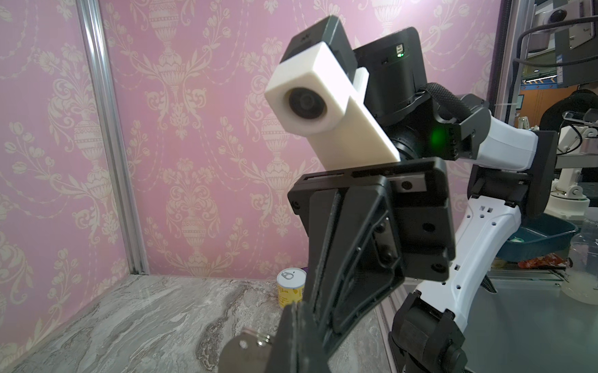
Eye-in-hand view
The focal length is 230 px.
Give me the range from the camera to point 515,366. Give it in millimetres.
408 millimetres.
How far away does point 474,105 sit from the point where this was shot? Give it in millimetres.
224 millimetres.
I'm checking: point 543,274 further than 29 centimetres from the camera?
Yes.
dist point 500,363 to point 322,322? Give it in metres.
0.528 metres.
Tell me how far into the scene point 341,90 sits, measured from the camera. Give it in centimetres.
10.7 centimetres.
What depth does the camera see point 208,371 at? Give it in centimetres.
41.6 centimetres.
